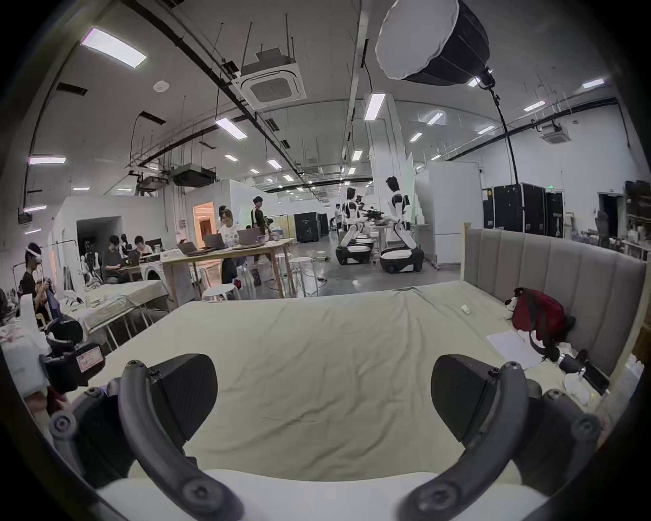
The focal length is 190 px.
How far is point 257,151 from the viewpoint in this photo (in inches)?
292.32

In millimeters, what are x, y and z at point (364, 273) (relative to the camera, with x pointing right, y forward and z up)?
(650, 3200, -209)

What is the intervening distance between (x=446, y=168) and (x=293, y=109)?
550.9cm

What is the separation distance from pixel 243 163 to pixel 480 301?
9677 millimetres

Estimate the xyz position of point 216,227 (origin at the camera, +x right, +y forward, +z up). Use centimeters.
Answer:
(-413.3, 647.1, 127.0)

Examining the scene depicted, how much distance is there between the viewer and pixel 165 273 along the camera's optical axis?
2.008 meters

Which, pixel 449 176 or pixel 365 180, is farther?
pixel 365 180

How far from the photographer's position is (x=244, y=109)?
3033mm

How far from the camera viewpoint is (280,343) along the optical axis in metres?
0.708

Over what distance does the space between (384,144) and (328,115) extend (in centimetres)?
250.5

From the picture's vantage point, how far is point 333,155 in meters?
8.112

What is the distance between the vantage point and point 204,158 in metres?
6.581

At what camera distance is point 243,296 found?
2662mm

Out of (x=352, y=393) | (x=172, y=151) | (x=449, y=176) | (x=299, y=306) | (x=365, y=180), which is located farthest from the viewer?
(x=365, y=180)

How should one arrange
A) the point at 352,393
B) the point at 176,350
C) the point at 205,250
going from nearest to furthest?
the point at 352,393 → the point at 176,350 → the point at 205,250

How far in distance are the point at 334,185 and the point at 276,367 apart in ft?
28.279

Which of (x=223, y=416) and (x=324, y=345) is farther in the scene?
(x=324, y=345)

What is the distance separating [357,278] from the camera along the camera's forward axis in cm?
298.8

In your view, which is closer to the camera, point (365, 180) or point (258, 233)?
point (258, 233)

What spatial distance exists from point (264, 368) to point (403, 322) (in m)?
0.581

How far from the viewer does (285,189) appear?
27.110ft

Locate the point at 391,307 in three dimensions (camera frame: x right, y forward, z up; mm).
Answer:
(327, 907, -234)

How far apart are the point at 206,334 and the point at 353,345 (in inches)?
27.08
